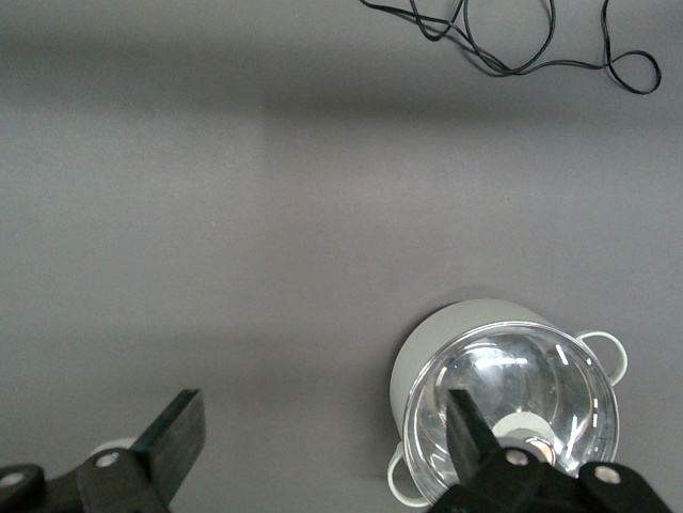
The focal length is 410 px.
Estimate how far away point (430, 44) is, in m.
0.551
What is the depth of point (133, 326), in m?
0.580
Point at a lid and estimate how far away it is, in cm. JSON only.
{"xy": [539, 387], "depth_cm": 53.4}
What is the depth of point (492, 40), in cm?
54.9
